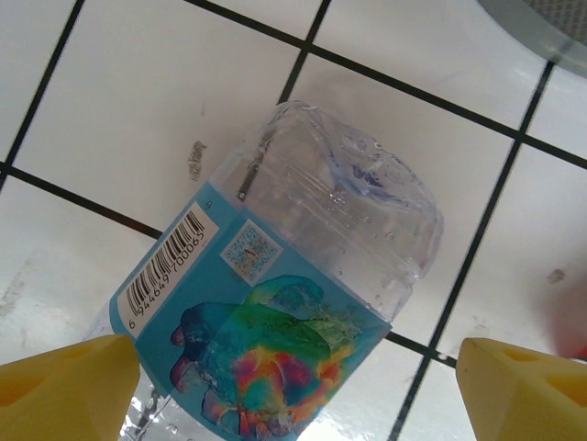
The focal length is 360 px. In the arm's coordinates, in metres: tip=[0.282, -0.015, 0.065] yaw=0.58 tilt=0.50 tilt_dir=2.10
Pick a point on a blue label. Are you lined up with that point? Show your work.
Blue label: at (267, 341)
Going straight down, the gripper lands at: (292, 308)
Gap right in the image: about -0.007 m
Gap up in the image: about 0.004 m
Image right, in the arm's axes = (cos(yaw), sin(yaw)) = (cos(0.58), sin(0.58)) = (0.836, 0.548)
Image up, in the arm's axes = (-sin(yaw), cos(yaw)) = (-0.548, 0.836)
Move = gap right * image right + gap up * image up = -0.007 * (0.836, 0.548) + 0.004 * (-0.548, 0.836) = (-0.008, 0.000) m
Goal = tip + move = (0.282, -0.015) + (-0.008, 0.000) = (0.274, -0.015) m
Distance to move = sqrt((-0.008)^2 + 0.000^2) = 0.008 m
Lined up (within 0.02 m)? 0.008 < 0.02, so yes
